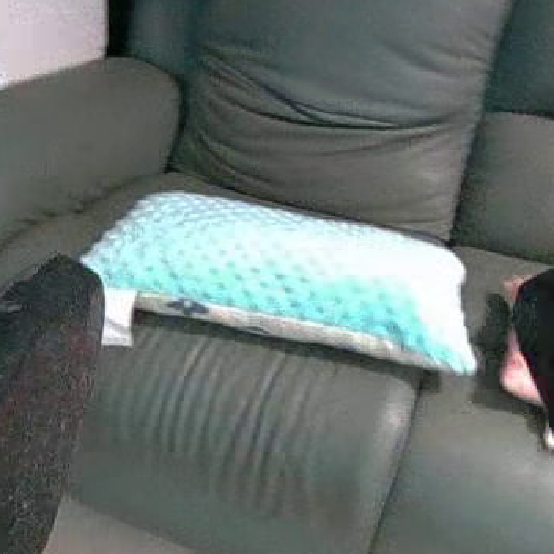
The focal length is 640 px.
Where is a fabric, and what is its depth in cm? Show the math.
Location: (276, 273)
Opposite edges: (104, 236), (460, 309)
Size in pixels = sqrt((460 - 104)^2 + (309 - 236)^2) = 363 px
Physical size ≈ 41.9 cm
Distance = focal length * physical size / size in pixels = 640 * 41.9 / 363 = 73.9 cm
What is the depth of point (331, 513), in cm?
68.0
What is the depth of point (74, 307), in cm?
8.3
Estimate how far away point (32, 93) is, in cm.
98.4
